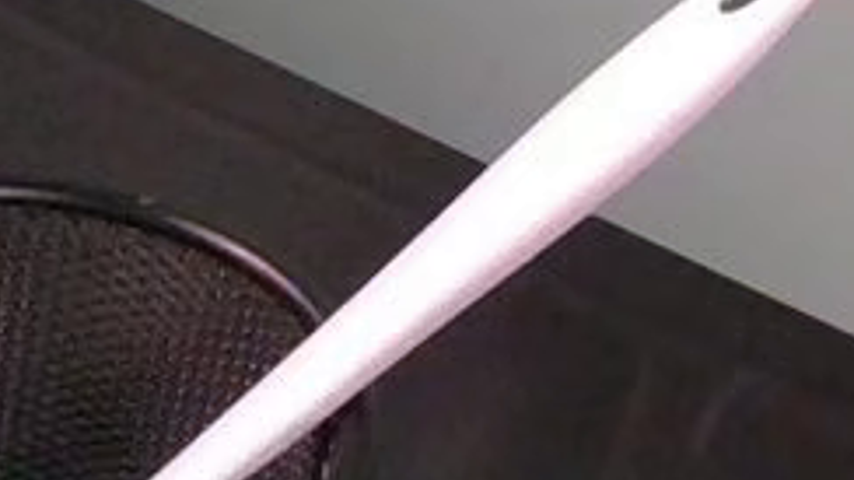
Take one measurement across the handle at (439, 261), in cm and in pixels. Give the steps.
Physical size ≈ 1.2 cm
Endpoints: (417, 236), (472, 300)
Size in the image = √((472 - 417)² + (300 - 236)²) = 84 px
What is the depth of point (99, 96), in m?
0.410
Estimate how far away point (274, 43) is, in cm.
83.1
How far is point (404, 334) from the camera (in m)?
0.181
